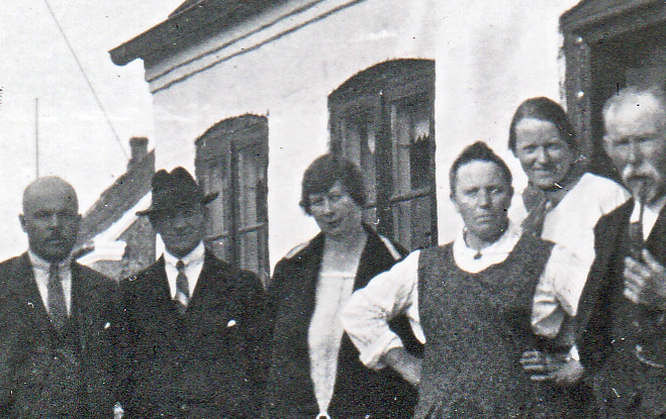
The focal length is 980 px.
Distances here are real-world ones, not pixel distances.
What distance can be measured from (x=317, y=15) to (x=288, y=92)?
550mm

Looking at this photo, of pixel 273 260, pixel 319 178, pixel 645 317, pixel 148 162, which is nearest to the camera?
pixel 645 317

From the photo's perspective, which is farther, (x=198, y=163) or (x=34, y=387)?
(x=198, y=163)

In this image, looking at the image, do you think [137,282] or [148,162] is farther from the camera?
[148,162]

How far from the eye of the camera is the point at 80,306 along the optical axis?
13.2 feet

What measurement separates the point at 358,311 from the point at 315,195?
0.55 m

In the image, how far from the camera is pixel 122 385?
409 cm

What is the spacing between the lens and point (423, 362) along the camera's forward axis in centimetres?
342

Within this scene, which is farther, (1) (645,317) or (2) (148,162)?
(2) (148,162)

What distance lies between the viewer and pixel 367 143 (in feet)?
19.3

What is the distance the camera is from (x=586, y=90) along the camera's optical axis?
14.2 feet

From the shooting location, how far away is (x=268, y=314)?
13.2ft

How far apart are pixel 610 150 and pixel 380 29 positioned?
2516 mm

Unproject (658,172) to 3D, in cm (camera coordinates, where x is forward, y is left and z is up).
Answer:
(331, -106, 12)

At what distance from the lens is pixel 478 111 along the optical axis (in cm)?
492

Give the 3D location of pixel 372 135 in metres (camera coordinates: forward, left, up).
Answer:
(5.83, -0.23, 0.43)

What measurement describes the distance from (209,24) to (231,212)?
4.81ft

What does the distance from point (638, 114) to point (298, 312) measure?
1434 millimetres

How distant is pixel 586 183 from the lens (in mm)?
3631

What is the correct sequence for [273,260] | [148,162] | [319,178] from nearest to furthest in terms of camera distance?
[319,178]
[273,260]
[148,162]

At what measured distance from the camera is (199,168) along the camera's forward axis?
7.66 metres

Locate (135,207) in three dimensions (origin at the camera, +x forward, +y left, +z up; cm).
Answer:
(1257, 255, 3)

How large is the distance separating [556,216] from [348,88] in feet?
8.44
